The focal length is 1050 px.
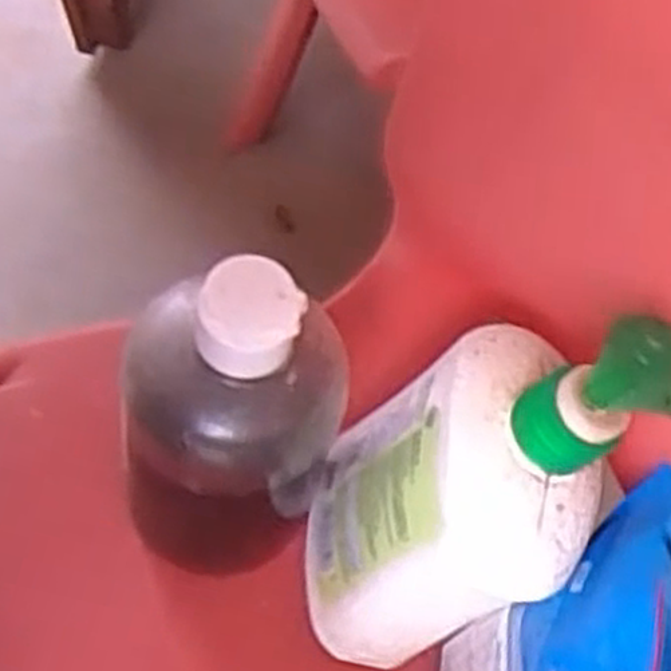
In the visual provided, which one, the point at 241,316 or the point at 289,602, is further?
the point at 289,602

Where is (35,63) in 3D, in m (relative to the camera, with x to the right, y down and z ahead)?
(-0.279, -0.253, 1.004)

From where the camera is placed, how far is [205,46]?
1061 millimetres

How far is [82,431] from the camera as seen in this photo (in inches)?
17.66

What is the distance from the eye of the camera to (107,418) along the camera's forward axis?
451mm

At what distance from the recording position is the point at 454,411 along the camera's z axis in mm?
332

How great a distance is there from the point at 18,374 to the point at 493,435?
0.752ft

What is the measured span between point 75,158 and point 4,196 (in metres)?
0.072

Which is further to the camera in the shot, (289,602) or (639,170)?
(289,602)

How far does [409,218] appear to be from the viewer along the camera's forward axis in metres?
0.419

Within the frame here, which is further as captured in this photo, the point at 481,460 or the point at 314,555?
the point at 314,555

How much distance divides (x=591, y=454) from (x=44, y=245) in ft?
2.288

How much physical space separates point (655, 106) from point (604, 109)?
0.069 feet

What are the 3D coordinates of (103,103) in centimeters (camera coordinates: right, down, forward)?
(-21.4, -21.4, 99.2)

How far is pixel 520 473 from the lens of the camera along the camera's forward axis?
1.043ft

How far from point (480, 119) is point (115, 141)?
0.657m

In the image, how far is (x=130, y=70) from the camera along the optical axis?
3.355 feet

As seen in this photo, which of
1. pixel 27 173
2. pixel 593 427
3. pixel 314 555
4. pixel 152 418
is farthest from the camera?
pixel 27 173

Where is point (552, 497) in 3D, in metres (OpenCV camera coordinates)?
(0.067, 0.050, 0.319)

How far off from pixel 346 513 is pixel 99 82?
72.3 centimetres

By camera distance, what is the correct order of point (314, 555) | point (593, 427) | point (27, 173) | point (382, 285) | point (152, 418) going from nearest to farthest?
1. point (593, 427)
2. point (152, 418)
3. point (314, 555)
4. point (382, 285)
5. point (27, 173)

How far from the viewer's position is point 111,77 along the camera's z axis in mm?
1013

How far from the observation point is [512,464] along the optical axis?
1.046ft
